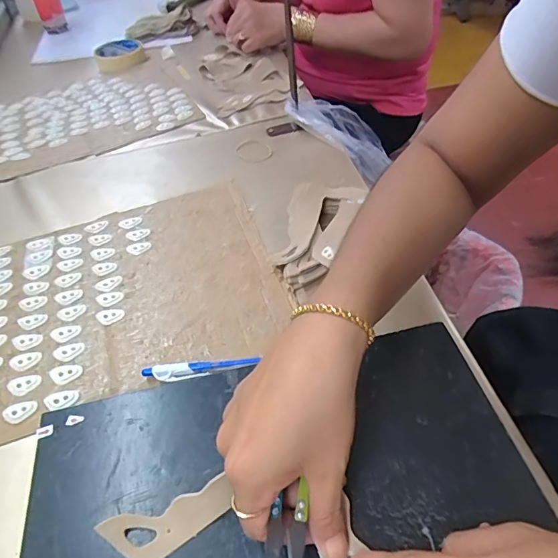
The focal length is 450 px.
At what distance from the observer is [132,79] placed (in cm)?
72.6

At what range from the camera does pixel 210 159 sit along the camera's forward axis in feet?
1.864

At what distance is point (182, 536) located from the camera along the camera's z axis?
261 mm

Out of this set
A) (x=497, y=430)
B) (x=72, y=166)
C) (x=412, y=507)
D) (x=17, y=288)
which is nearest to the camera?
(x=412, y=507)

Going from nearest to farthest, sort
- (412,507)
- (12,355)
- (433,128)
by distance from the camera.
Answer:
(412,507) < (433,128) < (12,355)

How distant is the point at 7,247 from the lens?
477mm

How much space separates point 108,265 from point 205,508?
0.869 ft

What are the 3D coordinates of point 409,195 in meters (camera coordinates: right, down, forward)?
(0.092, -0.059, 0.319)

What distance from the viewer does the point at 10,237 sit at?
0.492m

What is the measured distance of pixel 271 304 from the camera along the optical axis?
0.399 meters

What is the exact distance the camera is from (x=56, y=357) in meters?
0.378

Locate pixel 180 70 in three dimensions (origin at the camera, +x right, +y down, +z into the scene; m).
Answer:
(-0.164, -0.346, 0.751)

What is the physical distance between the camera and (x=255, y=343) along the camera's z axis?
1.222ft

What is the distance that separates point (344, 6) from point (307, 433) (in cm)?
73.0

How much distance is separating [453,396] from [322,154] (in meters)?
0.352

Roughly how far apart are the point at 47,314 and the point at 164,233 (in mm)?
135

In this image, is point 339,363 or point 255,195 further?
point 255,195

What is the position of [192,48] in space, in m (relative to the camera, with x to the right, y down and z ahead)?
(-0.158, -0.420, 0.824)

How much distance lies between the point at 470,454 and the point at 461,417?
0.92 inches

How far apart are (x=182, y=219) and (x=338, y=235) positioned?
17.2 cm

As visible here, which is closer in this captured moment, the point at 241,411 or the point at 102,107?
the point at 241,411

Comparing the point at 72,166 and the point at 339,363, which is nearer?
the point at 339,363

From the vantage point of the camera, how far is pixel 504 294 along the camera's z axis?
848 millimetres
